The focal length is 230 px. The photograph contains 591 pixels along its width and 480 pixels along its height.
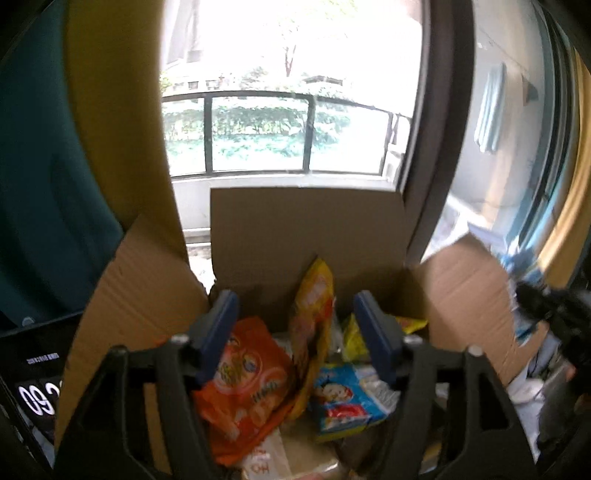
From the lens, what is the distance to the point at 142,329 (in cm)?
11.5

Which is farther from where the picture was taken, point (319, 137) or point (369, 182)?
point (369, 182)

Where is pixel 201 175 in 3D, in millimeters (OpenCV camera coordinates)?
(-682, -467, 1525)

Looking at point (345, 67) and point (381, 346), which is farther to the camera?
point (345, 67)

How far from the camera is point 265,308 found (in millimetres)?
272

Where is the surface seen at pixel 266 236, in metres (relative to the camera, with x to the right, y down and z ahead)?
(-0.032, -0.003, 0.260)

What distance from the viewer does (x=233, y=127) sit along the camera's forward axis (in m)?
1.427

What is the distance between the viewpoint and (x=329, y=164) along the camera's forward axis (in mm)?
1821

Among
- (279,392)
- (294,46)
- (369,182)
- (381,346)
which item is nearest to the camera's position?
(381,346)

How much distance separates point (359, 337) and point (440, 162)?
0.263m

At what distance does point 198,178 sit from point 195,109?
50.6 cm

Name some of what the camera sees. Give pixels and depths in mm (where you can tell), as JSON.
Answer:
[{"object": "yellow snack bag", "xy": [314, 332]}, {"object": "orange snack bag", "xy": [244, 388], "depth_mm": 156}, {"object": "open cardboard box", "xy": [307, 236], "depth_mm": 270}, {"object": "blue packet", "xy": [342, 403], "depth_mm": 160}]

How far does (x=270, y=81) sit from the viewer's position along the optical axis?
1.303 meters

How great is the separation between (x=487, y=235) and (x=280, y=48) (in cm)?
162.5

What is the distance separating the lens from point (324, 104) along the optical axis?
1.508 metres

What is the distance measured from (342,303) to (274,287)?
10.2 cm

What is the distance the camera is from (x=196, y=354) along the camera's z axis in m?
0.070

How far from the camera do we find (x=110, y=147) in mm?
98
